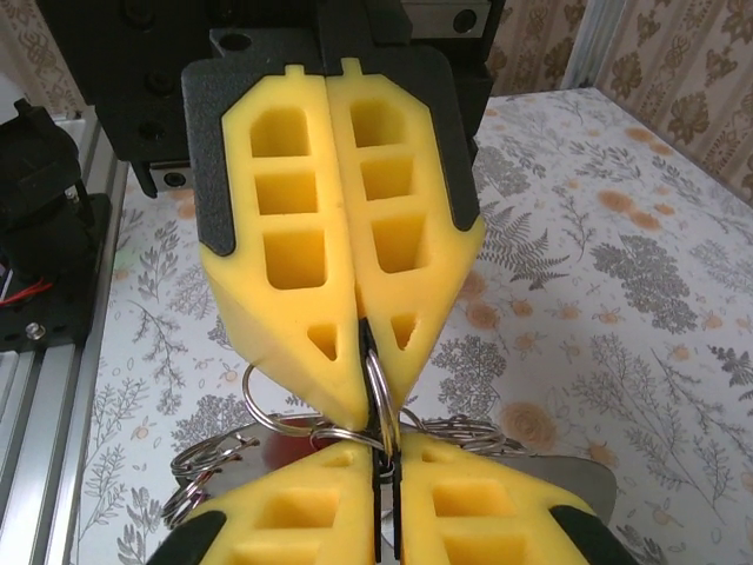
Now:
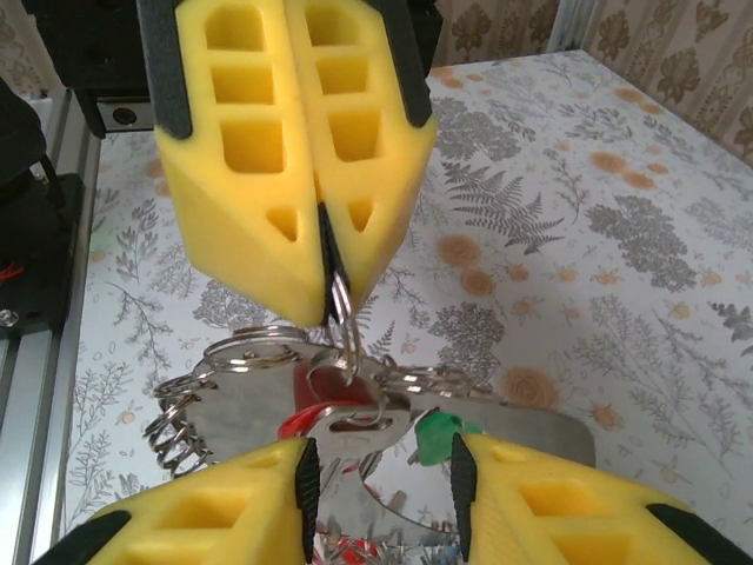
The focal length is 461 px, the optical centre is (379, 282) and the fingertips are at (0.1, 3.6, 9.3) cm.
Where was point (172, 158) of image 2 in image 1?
[215, 274]
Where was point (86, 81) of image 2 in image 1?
[141, 154]
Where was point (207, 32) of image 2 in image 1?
[252, 139]
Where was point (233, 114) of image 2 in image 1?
[276, 226]
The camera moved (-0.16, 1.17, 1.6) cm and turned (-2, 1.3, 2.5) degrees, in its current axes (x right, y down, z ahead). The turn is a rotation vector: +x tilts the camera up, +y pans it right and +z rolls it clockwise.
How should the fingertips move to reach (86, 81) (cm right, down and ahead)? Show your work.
Match in image 1: (141, 154)
Lens distortion: small
Corrected for the turn = (141, 154) rotated by (2, -1.3, -2.5) degrees = (119, 146)
Disparity in y = 146 − 81 = 65 px
Pixels from centre = 146 − 282 = -136 px
Depth = (focal length × move down − pixels from centre × move ahead) / disparity = (461 × 1.17 − (-136) × 1.6) / 65 = (539.37 − (-217.6)) / 65 = 756.97 / 65 = 11.6 cm
Right of the camera = (x − centre x) × depth / focal length = (86 − 379) × 11.6 / 461 = -7.4 cm
Down from the camera = (y − centre y) × depth / focal length = (81 − 282) × 11.6 / 461 = -5.1 cm
From the fingertips = (right, down, depth) − fingertips = (-7.4, -5.1, 11.6) − (0.1, 3.6, 9.3) = (-7.5, -8.7, 2.3) cm
Between the fingers? no
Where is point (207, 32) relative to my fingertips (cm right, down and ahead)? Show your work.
Match in image 1: (252, 139)
Lens distortion: small
Corrected for the turn = (252, 139) rotated by (2, -1.3, -2.5) degrees = (233, 126)
Disparity in y = 126 − 32 = 94 px
Pixels from centre = 126 − 282 = -156 px
Depth = (focal length × move down − pixels from centre × move ahead) / disparity = (461 × 1.17 − (-156) × 1.6) / 94 = (539.37 − (-249.6)) / 94 = 788.97 / 94 = 8.4 cm
Right of the camera = (x − centre x) × depth / focal length = (207 − 379) × 8.4 / 461 = -3.1 cm
Down from the camera = (y − centre y) × depth / focal length = (32 − 282) × 8.4 / 461 = -4.6 cm
From the fingertips = (right, down, depth) − fingertips = (-3.1, -4.6, 8.4) − (0.1, 3.6, 9.3) = (-3.2, -8.2, -0.9) cm
Between the fingers? no
